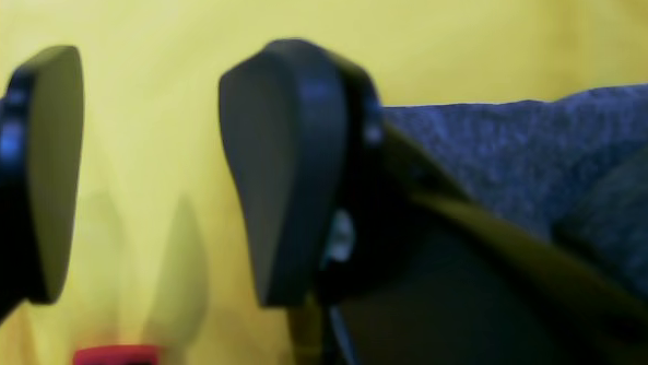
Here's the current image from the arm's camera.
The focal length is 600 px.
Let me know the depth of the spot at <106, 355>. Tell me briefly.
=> 0.191 m or so.
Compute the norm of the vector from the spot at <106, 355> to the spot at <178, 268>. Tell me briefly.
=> Around 0.037 m.
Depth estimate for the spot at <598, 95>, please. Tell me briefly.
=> It's 0.236 m away.
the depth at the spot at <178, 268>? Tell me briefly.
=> It's 0.205 m away.
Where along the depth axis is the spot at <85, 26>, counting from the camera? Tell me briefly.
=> Looks like 0.197 m.
